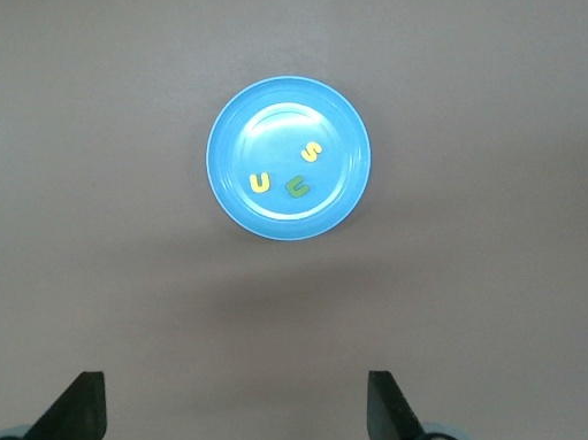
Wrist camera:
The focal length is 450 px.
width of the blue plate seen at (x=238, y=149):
20 cm
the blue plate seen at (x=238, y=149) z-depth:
55 cm
